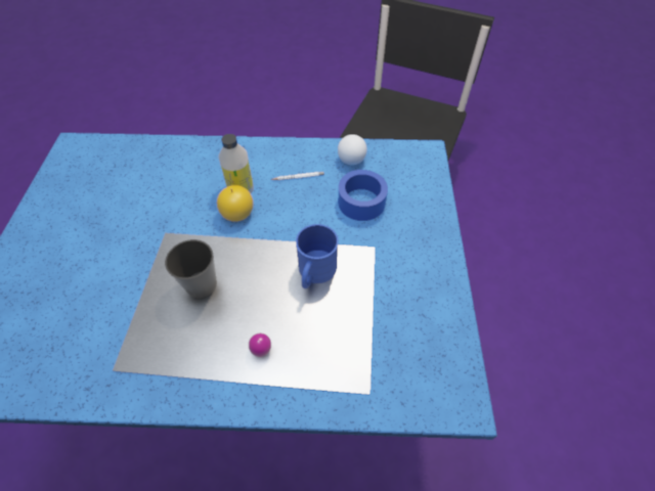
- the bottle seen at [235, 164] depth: 34.3 in
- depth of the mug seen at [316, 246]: 33.4 in
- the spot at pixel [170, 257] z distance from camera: 29.9 in
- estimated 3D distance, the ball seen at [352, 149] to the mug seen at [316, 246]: 9.8 in
